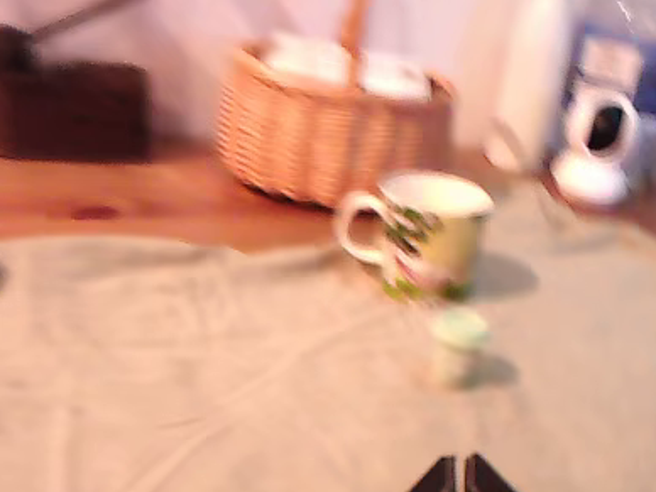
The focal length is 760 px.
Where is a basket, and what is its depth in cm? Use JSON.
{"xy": [300, 139], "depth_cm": 66.3}
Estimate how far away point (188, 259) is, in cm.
55.4
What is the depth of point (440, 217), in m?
0.530
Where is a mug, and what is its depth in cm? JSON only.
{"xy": [435, 212], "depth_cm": 52.9}
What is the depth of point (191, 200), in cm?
66.7
